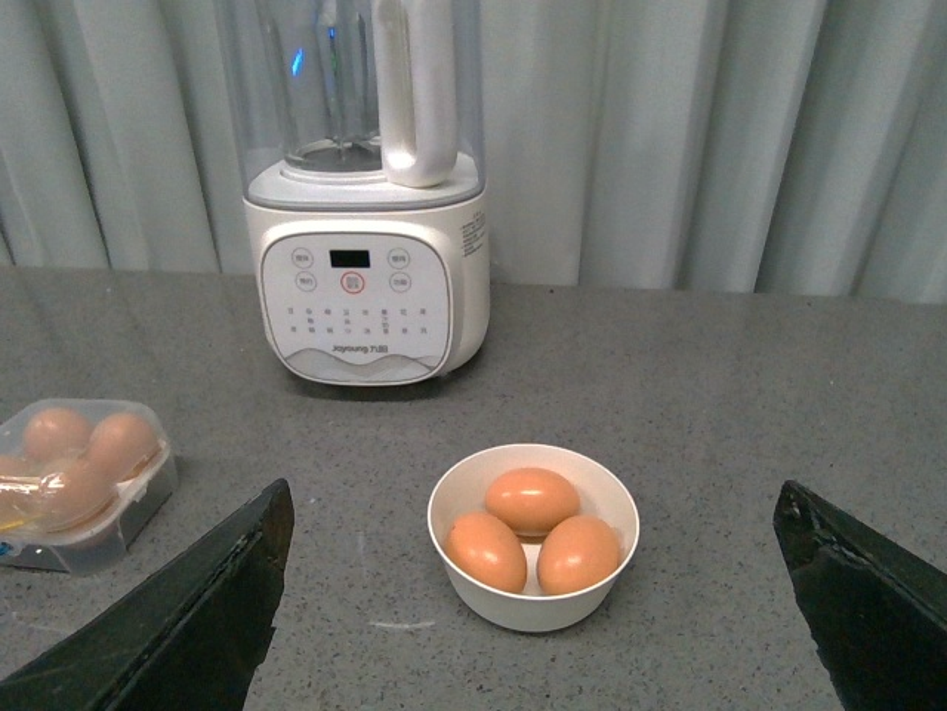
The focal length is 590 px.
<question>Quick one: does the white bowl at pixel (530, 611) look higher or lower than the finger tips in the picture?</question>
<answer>Lower</answer>
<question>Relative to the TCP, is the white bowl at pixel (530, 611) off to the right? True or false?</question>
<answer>True</answer>
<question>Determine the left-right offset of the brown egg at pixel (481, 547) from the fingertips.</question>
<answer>Left: 5 mm</answer>
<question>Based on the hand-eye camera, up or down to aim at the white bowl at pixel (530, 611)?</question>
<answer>Down</answer>
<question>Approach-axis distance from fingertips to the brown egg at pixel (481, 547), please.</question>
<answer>Approx. 151 mm</answer>
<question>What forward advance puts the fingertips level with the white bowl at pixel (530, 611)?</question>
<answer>Approx. 120 mm</answer>
